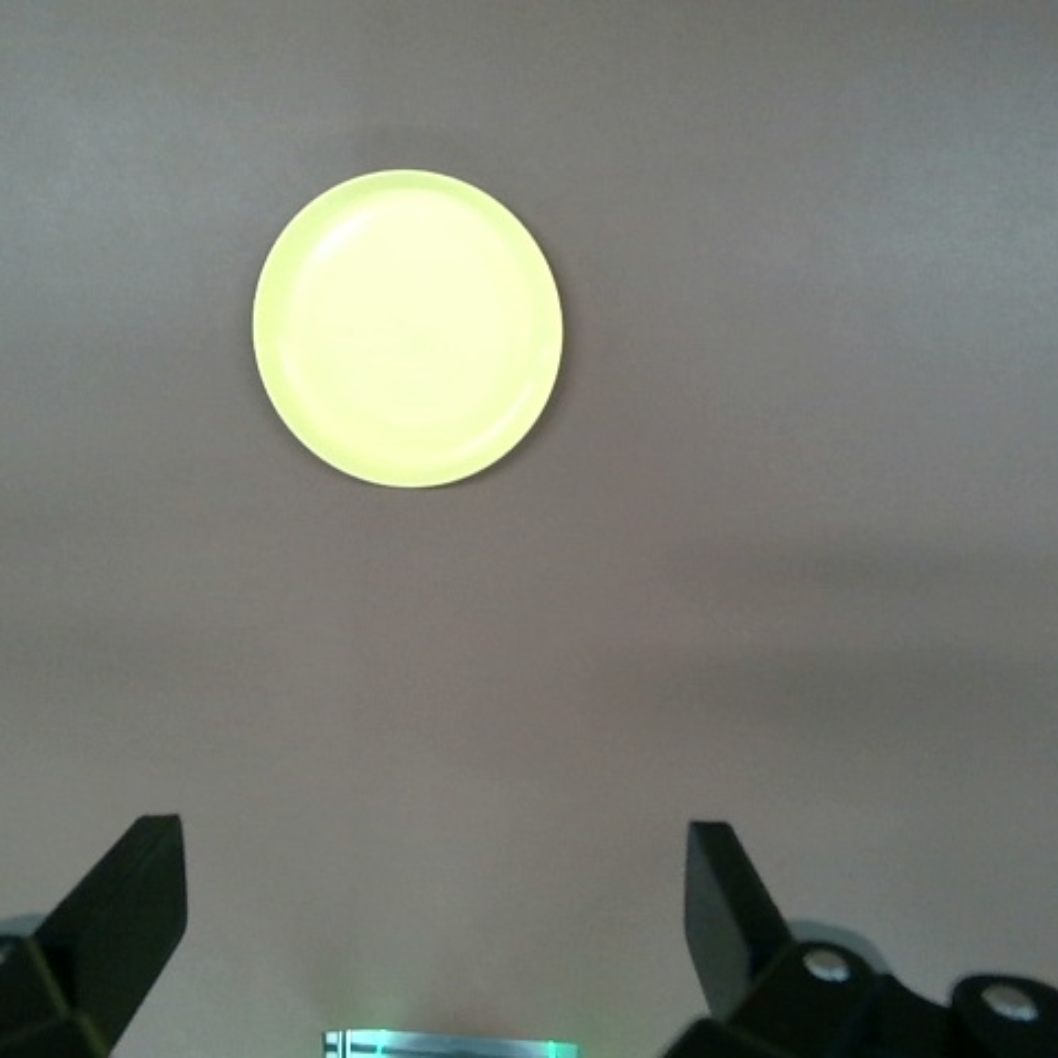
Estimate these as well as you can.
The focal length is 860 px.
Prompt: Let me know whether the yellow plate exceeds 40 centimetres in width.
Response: no

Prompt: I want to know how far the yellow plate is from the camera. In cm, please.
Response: The camera is 51.6 centimetres from the yellow plate.

